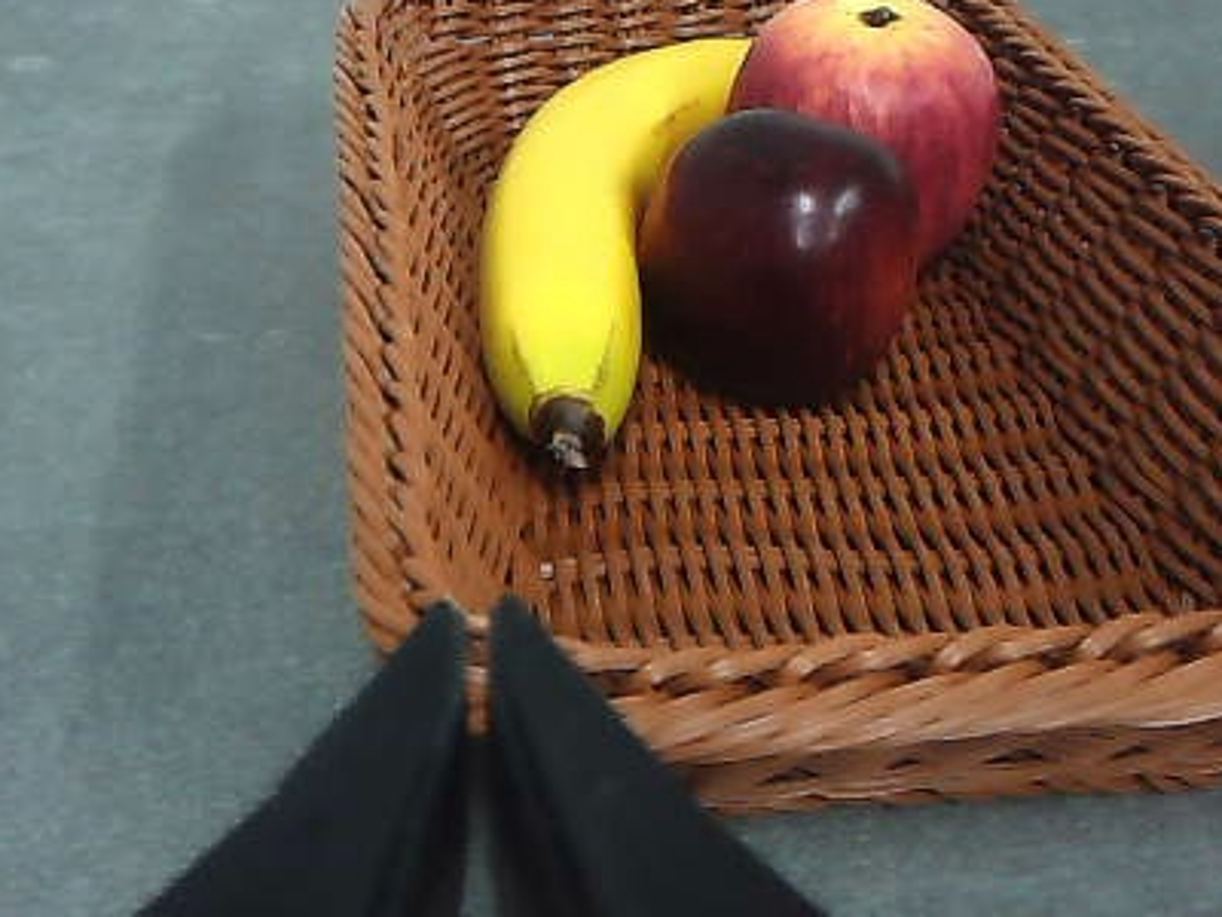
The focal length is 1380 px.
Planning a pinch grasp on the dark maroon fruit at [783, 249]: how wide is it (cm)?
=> Maybe 6.1cm.
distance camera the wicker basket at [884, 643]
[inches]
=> About 7.6in.
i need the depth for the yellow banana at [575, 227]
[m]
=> About 0.317m from the camera.
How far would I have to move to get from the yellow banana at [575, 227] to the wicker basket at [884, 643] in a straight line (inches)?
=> It's about 5.6in.
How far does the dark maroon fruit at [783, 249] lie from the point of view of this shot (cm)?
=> Estimated at 29.8cm.
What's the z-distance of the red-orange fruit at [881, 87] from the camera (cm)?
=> 33.4cm from the camera.
